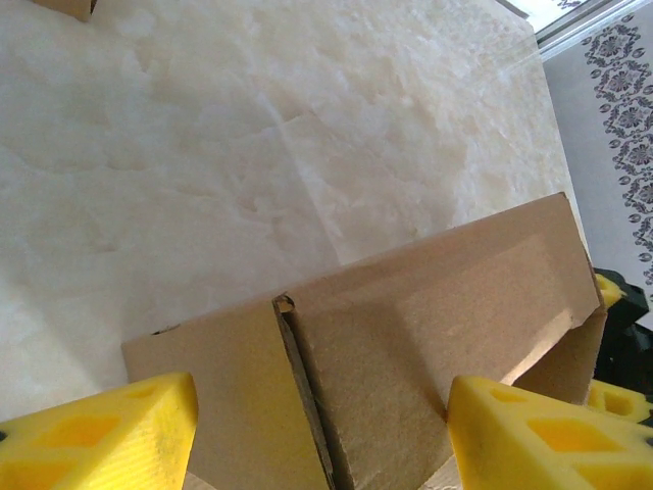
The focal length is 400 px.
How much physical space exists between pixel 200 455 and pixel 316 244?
0.168 metres

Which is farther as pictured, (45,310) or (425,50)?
(425,50)

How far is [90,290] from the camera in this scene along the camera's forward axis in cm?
19.0

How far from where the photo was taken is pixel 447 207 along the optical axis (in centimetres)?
38.1

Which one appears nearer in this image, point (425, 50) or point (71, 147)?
point (71, 147)

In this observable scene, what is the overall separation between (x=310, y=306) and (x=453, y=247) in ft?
0.174

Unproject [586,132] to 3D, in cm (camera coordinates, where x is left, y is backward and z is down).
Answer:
(-43.1, -64.3, -18.8)

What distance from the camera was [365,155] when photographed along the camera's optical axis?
0.327 meters

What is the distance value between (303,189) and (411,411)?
211 millimetres

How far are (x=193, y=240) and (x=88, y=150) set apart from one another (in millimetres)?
69

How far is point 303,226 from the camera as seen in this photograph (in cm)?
27.4

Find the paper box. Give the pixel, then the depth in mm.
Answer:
(407, 315), 94 mm

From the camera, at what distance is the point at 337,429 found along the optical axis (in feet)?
0.248

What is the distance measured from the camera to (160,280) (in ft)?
0.691

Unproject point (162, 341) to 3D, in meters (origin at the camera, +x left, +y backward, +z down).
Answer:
(0.058, -0.147, 0.034)

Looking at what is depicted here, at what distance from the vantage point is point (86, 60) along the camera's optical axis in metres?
0.211

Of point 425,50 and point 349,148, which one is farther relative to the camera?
point 425,50

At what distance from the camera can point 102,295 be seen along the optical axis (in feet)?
0.632
